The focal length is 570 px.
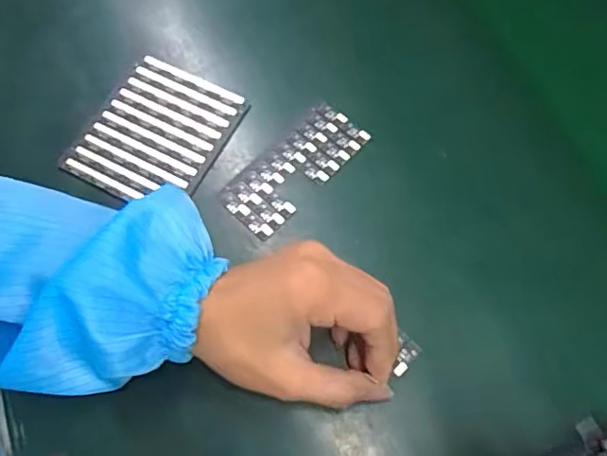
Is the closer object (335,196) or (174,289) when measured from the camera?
(174,289)

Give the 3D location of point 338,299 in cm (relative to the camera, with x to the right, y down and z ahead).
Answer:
(1.6, 3.3, 25.9)

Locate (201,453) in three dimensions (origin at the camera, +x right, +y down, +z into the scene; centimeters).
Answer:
(-5.7, 12.5, 31.4)

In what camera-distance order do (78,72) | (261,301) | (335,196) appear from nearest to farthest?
(261,301), (335,196), (78,72)

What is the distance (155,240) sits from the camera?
28.6 centimetres

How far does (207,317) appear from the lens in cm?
28.1

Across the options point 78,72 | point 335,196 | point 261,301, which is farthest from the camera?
point 78,72

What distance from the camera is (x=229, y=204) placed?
354 millimetres

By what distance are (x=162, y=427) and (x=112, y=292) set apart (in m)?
0.10

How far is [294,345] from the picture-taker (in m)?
0.28

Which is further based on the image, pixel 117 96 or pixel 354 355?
pixel 117 96

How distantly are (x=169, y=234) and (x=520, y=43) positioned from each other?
29.5 cm

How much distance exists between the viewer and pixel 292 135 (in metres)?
0.37

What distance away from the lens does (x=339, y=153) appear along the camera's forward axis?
365 millimetres

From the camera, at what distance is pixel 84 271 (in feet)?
0.87

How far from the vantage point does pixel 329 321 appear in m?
0.26

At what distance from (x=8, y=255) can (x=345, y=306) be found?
0.563 feet

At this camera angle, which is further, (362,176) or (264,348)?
(362,176)

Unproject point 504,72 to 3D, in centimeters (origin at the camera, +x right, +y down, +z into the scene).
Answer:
(14.4, -11.1, 40.4)

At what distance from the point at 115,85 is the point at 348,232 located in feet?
0.63

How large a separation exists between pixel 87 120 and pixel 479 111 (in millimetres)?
265

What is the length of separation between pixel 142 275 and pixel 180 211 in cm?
4.3

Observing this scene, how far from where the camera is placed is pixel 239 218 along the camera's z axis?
13.86 inches
